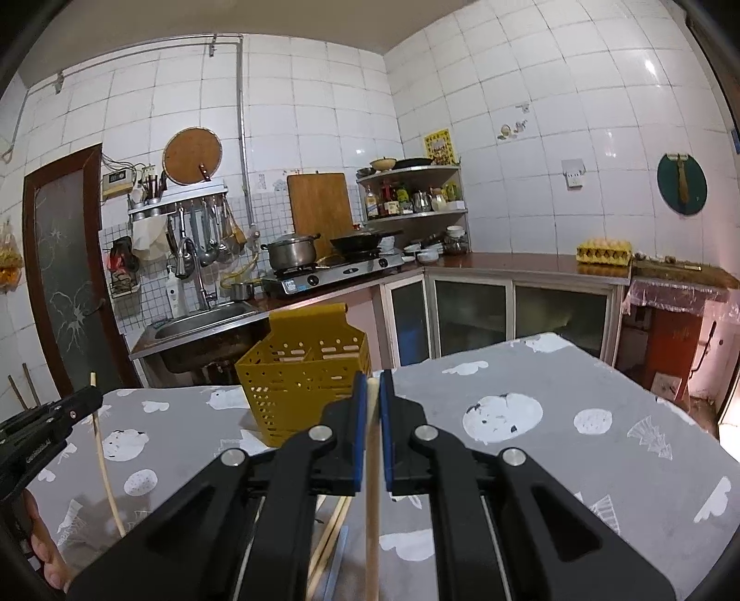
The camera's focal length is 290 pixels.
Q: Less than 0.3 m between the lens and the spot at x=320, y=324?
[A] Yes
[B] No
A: B
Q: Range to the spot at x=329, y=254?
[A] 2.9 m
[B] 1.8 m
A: B
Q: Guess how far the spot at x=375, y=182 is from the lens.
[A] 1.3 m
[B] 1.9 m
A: B
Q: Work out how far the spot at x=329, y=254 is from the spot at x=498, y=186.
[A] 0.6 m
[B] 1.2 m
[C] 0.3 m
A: B
